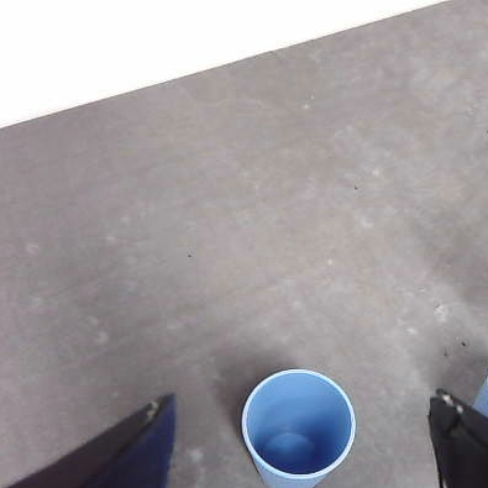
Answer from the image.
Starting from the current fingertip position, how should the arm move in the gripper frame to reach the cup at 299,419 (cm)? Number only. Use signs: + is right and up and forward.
-0.4, -20.1, 30.9
